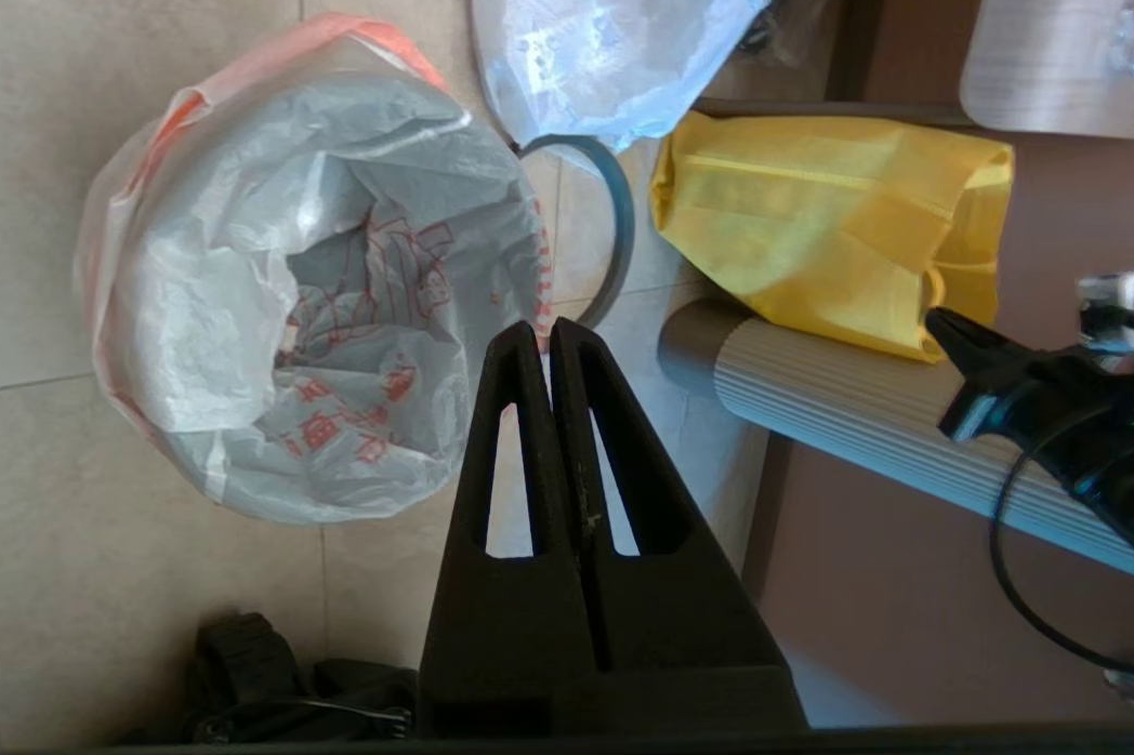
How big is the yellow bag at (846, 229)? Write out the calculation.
Actual size ≈ 35.6 cm
Edges: (652, 193), (995, 257)
Size in pixels = √((995 - 652)² + (257 - 193)²) = 349 px
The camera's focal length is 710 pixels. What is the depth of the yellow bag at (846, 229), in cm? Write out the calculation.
Depth = focal length × actual size / size in pixels = 710 × 35.6 / 349 = 72.4 cm
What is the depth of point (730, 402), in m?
0.88
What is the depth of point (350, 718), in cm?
58.5
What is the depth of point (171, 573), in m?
0.65
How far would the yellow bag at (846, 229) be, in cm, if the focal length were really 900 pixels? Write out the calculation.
Depth = focal length × actual size / size in pixels = 900 × 35.6 / 349 = 91.8 cm
